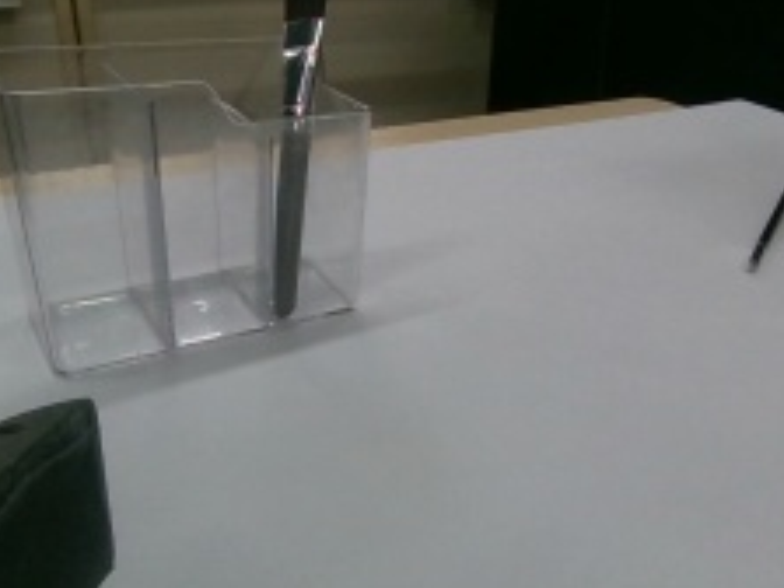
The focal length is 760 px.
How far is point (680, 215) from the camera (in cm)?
44.9
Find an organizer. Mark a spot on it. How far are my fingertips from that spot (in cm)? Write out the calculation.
Where the fingertips would meet: pixel (452, 421), depth ≈ 11.2 cm
Organizer: pixel (141, 134), depth ≈ 23.9 cm
Forward = object depth - fingertip depth = 23.9 - 11.2 = 12.7 cm
Right of the fingertips ≈ -8.6 cm
Down from the fingertips ≈ -8.3 cm
Distance = √(forward² + right² + down²) = √(12.7² + (-8.6)² + (-8.3)²) = 17.4 cm
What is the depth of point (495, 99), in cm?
149.8
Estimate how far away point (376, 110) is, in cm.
181.0
